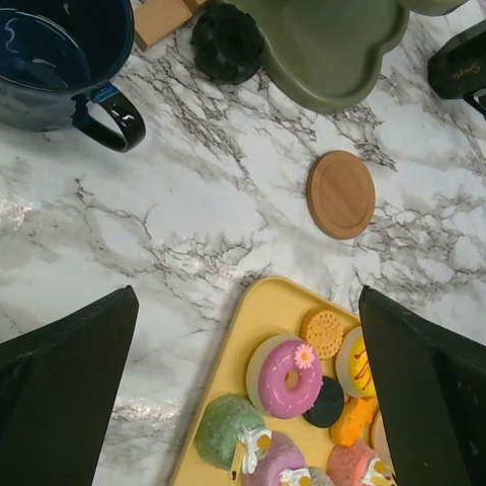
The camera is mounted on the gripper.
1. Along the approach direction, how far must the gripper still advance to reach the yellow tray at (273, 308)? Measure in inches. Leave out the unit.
4.1
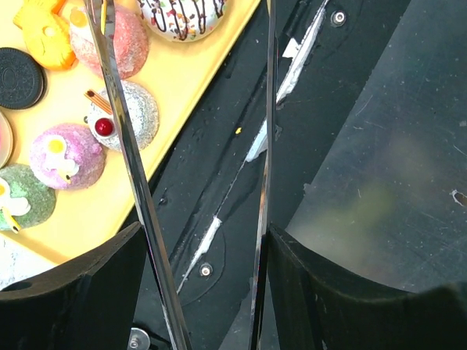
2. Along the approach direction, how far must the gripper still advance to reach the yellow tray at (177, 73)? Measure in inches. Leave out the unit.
6.0
